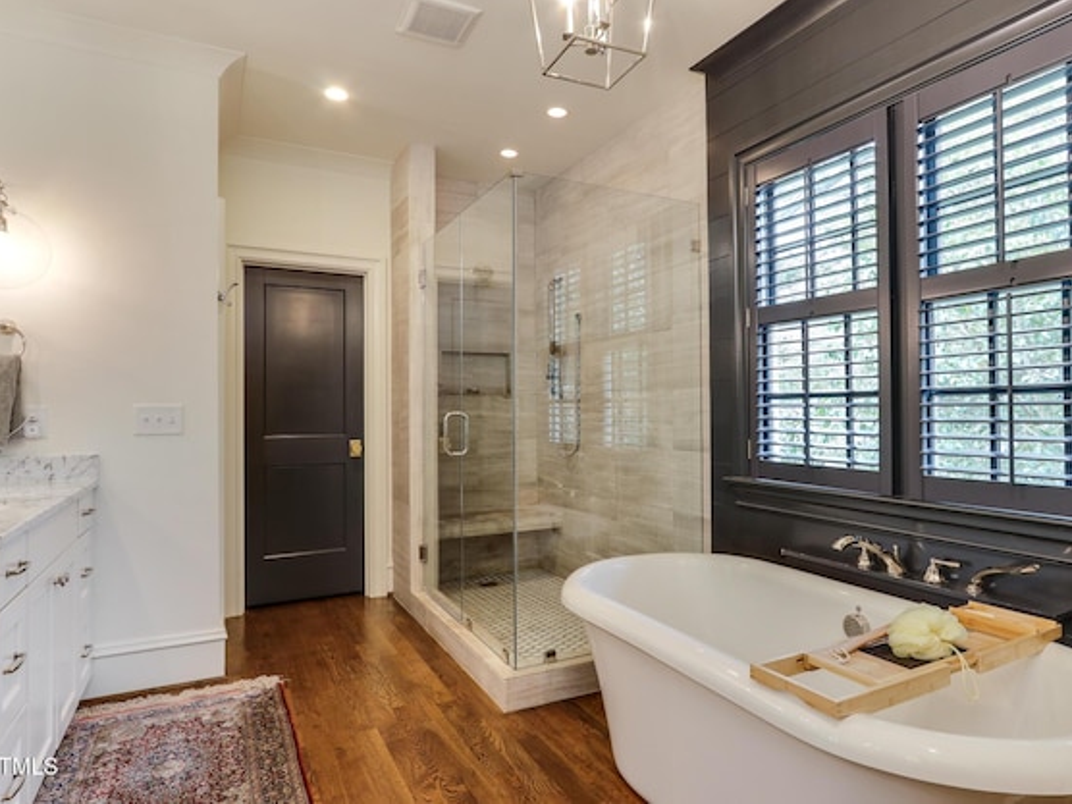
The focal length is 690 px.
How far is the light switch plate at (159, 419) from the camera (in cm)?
292.2
